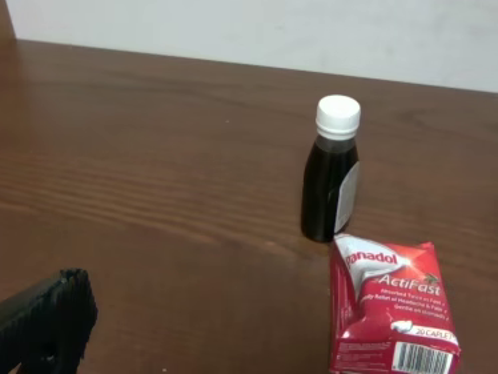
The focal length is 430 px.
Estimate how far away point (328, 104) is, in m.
0.298
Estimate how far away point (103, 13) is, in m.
0.648
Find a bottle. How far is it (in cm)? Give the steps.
Location: (330, 176)
Edge pixels: (306, 165), (356, 172)
Size in pixels = √((356 - 306)² + (172 - 165)²) = 50 px
True size ≈ 3.7 cm
Distance from the camera = focal length · true size / size in pixels = 430 · 3.7 / 50 = 31.8 cm
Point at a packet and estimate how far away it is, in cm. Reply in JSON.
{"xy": [393, 325], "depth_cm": 23.8}
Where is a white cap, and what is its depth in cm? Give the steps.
Location: (340, 109)
Edge pixels: (338, 95), (338, 139)
Size in pixels = 139 - 95 = 44 px
True size ≈ 3.1 cm
Distance from the camera = focal length · true size / size in pixels = 430 · 3.1 / 44 = 30.3 cm
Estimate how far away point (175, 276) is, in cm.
30.7
